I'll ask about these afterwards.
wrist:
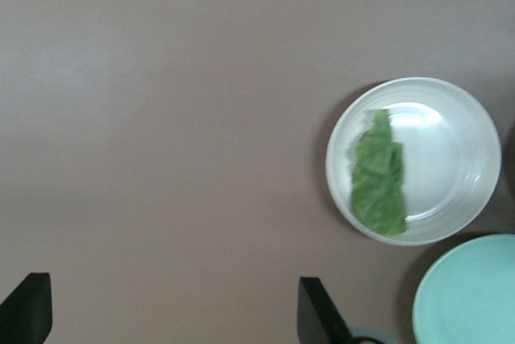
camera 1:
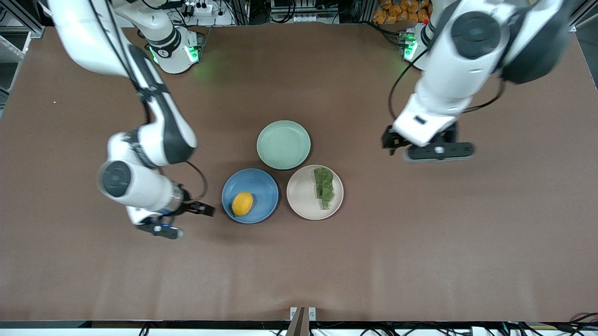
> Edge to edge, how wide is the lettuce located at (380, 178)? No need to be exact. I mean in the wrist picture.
6 centimetres
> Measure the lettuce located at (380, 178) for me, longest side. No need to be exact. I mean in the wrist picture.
14 centimetres
